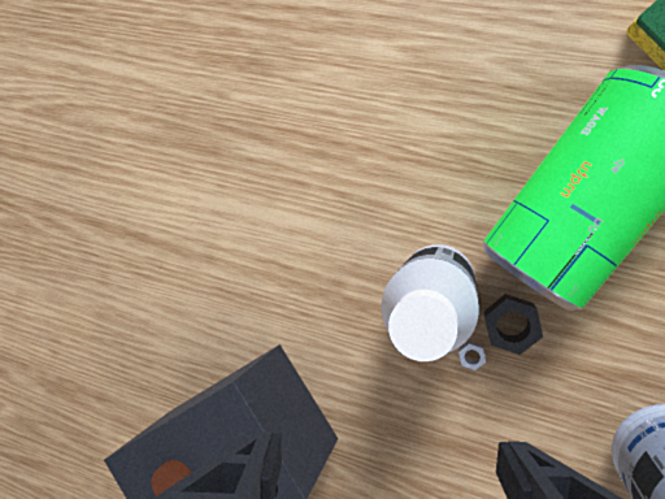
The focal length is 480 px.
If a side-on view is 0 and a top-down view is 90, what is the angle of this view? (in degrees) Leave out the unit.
73
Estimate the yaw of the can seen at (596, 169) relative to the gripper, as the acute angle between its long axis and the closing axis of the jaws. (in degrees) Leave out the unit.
58
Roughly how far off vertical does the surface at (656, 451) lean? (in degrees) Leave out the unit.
0
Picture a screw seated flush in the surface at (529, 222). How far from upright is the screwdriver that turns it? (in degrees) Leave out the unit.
41
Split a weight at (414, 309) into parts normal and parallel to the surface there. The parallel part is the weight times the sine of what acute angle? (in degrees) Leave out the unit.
0
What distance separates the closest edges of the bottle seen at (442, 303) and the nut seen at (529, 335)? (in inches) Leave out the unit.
0.5
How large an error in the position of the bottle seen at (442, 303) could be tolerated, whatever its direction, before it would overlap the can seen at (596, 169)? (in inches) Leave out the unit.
0.5
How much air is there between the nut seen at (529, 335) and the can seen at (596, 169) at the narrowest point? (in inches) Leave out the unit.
0.5
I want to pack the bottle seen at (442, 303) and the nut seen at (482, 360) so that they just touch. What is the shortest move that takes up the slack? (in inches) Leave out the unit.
0.8
